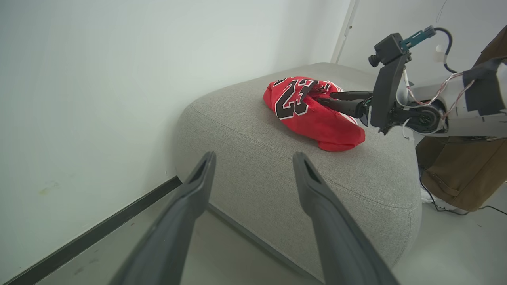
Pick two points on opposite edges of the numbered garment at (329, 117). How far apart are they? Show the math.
True size ≈ 21.2 cm
Edges: (272, 82), (364, 139)
Size in the image = √((364 - 272)² + (139 - 82)²) = 108 px
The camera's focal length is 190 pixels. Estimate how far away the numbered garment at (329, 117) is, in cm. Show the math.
Depth = focal length · true size / size in the image = 190 · 21.2 / 108 = 37.3 cm
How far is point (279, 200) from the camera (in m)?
0.378
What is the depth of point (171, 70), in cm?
44.8
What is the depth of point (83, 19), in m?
0.275
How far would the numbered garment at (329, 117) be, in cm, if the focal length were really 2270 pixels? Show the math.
Depth = focal length · true size / size in the image = 2270 · 21.2 / 108 = 445.6 cm
